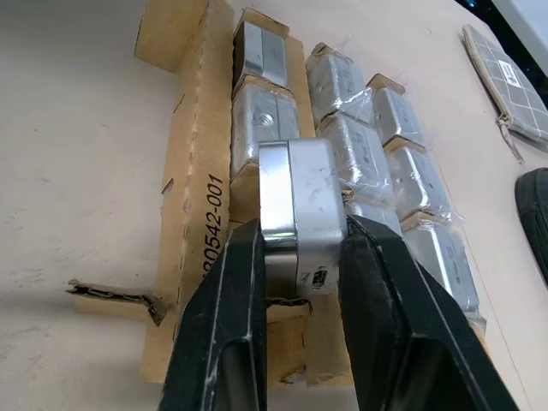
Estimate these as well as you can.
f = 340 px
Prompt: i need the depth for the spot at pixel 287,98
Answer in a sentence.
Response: The spot at pixel 287,98 has a depth from the camera of 5.9 inches.

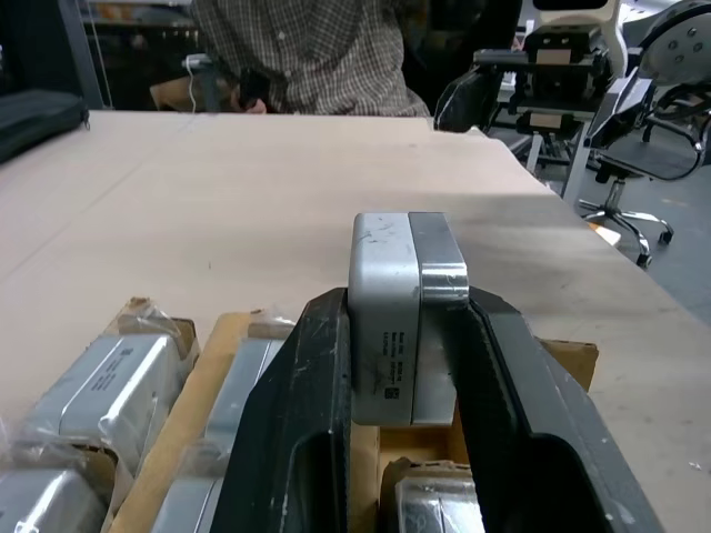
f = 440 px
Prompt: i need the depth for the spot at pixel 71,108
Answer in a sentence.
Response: The spot at pixel 71,108 has a depth from the camera of 19.9 inches.

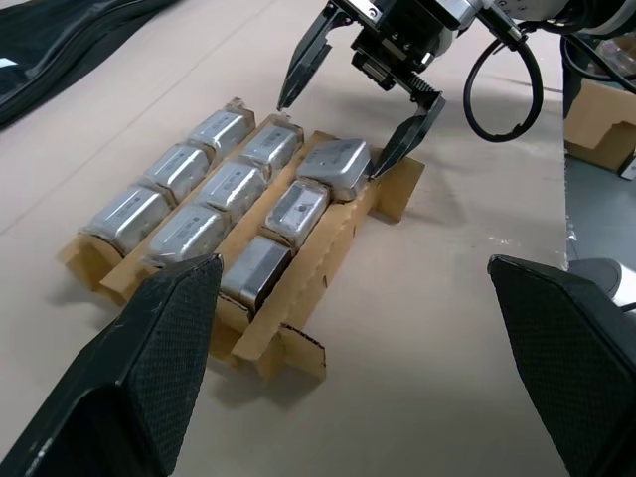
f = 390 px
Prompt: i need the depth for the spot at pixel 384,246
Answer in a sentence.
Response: The spot at pixel 384,246 has a depth from the camera of 10.8 inches.

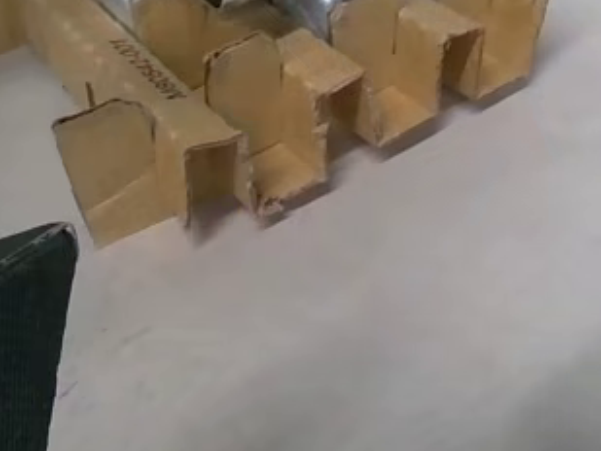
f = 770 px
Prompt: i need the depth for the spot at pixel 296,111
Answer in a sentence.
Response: The spot at pixel 296,111 has a depth from the camera of 9.0 inches.

